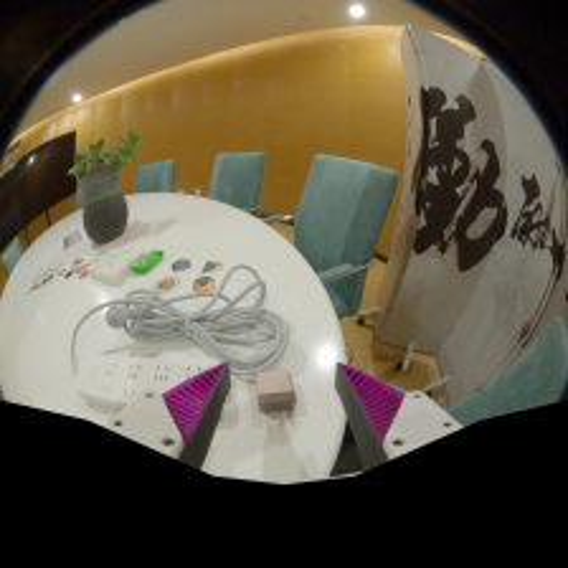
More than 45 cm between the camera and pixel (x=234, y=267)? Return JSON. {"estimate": false}
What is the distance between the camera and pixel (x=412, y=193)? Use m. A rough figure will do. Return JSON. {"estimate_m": 0.81}
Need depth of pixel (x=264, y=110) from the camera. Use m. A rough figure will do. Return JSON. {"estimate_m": 2.08}
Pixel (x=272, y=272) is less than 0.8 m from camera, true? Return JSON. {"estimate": true}
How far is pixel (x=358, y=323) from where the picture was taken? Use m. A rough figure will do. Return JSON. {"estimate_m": 1.41}
